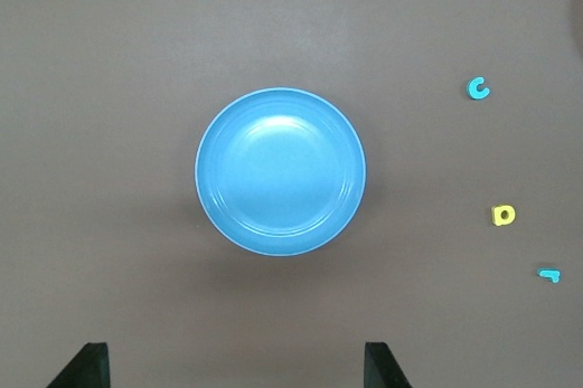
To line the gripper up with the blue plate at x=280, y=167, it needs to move 0.03 m to the right.
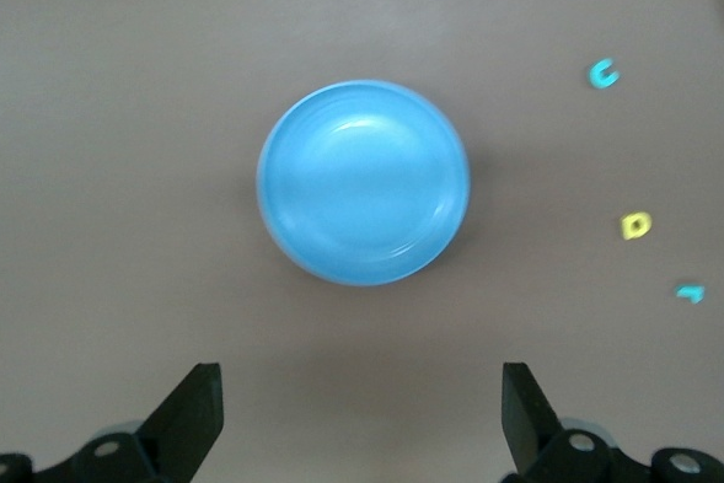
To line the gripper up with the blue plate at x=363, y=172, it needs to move 0.02 m to the left.
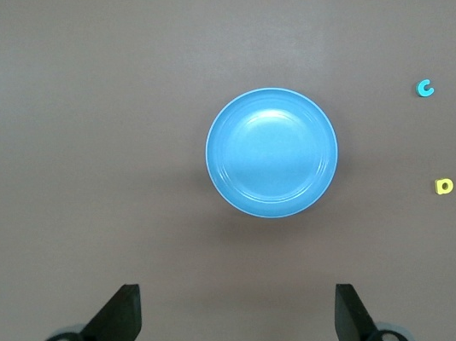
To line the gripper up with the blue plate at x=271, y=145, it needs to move 0.03 m to the right.
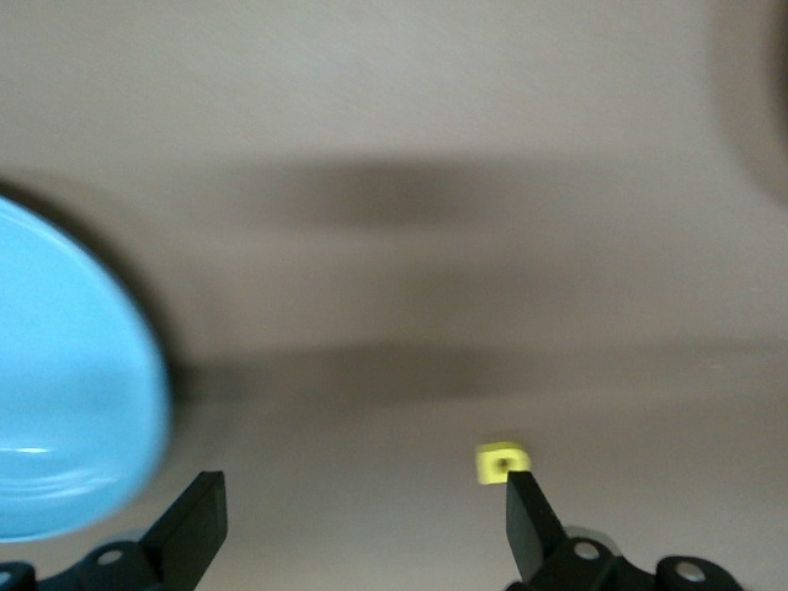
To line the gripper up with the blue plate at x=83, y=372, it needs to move 0.15 m to the left.
